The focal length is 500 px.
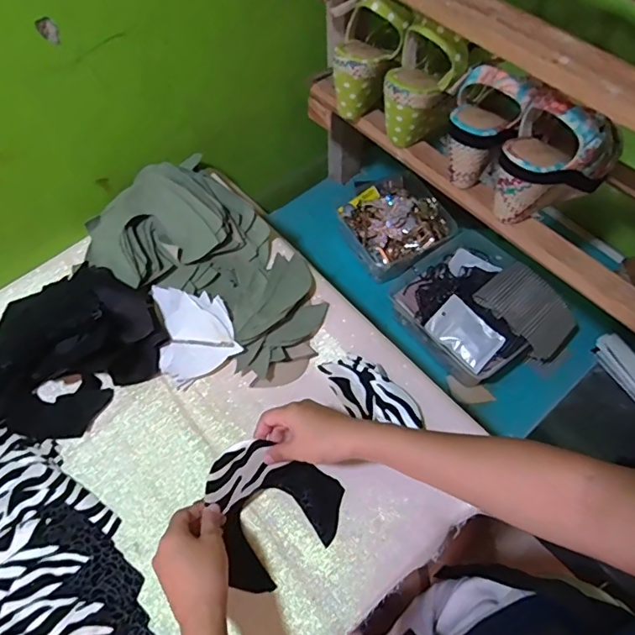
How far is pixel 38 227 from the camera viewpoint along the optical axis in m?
0.665

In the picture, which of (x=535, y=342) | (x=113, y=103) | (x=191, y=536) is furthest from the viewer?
(x=535, y=342)

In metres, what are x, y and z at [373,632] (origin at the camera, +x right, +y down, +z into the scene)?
(0.119, 0.672, 1.067)

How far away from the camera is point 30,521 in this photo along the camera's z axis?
1.769 feet

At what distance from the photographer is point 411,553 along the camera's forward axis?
20.80 inches

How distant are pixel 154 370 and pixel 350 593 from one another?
33.8 centimetres

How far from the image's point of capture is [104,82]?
1.954ft

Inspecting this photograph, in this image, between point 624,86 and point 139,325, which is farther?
point 139,325

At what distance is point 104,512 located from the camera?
1.808 ft

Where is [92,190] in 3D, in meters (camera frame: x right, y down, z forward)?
(-0.307, -0.174, 0.684)

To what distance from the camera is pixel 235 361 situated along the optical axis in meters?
0.625

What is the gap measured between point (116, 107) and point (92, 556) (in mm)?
524

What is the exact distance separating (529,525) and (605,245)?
0.650 metres

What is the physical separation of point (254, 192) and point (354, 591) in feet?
2.235

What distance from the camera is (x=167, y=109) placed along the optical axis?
68.5cm

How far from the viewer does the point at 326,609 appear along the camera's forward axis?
1.659 feet

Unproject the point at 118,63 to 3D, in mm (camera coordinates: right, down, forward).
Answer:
(-236, -302, 595)

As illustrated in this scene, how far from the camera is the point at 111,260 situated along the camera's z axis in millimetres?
655

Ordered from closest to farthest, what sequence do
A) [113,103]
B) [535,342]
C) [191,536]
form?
1. [191,536]
2. [113,103]
3. [535,342]

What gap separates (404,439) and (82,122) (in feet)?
1.738

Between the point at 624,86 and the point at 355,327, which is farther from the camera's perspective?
the point at 355,327

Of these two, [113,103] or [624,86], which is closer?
[624,86]

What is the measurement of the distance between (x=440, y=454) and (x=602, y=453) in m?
0.421
